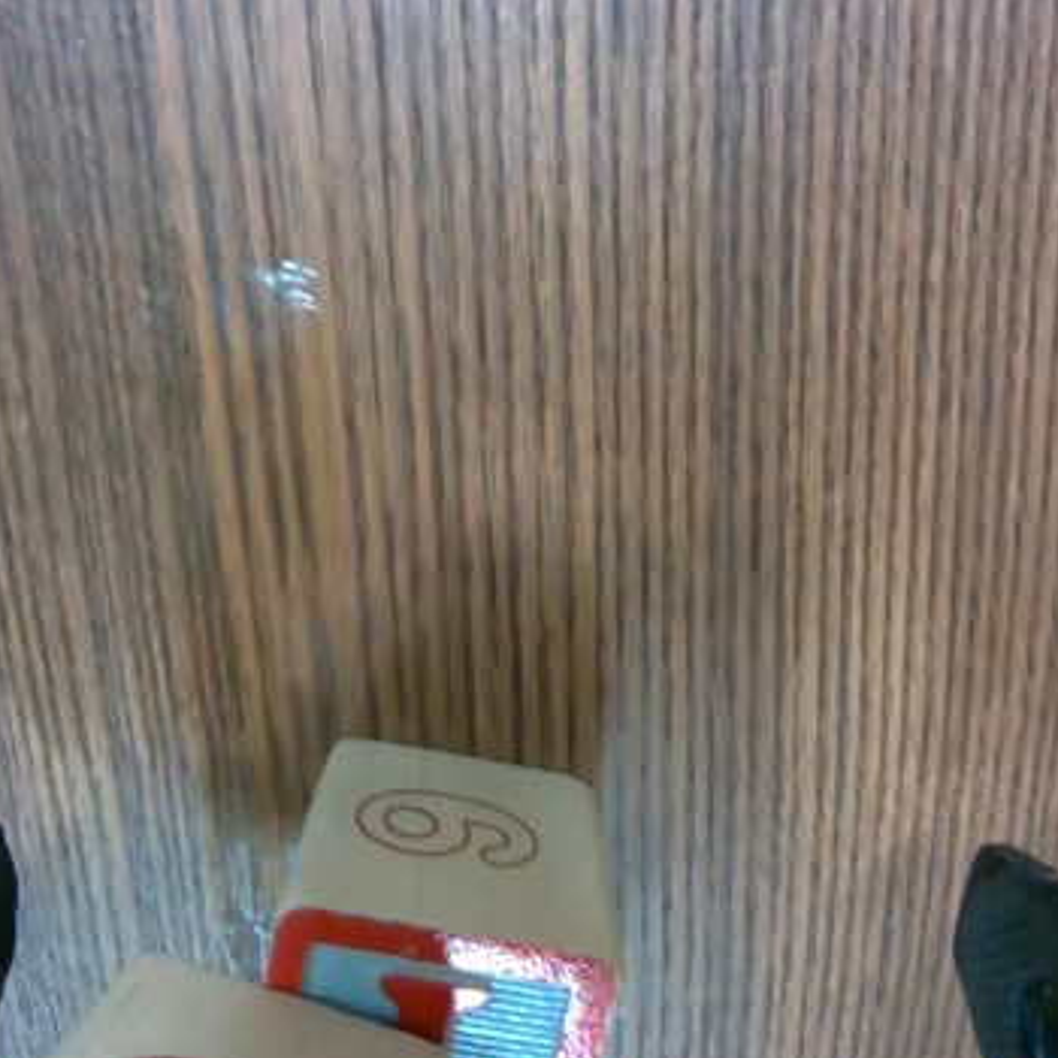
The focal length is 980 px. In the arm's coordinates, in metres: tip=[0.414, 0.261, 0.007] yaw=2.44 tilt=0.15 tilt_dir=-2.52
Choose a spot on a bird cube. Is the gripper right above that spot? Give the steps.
Bird cube: pixel (451, 938)
Where the gripper would land: (484, 891)
Gap right in the picture ≈ -0.003 m
Gap up in the picture ≈ 0.007 m (measured parallel to the ground, though from here the point appears below the landing spot)
Picture right, in the arm's axes = (cos(yaw), sin(yaw)) = (cos(2.44), sin(2.44)) = (-0.764, 0.645)
Picture up, in the arm's axes = (-sin(yaw), cos(yaw)) = (-0.645, -0.764)
Move = gap right × picture right + gap up × picture up = -0.003 × (-0.764, 0.645) + 0.007 × (-0.645, -0.764) = (-0.002, -0.007) m
Target = tip + move = (0.414, 0.261) + (-0.002, -0.007) = (0.412, 0.254) m
Distance to move = √((-0.002)² + (-0.007)²) = 0.007 m
Lined up (within 0.02 m)? 0.007 < 0.02, so yes
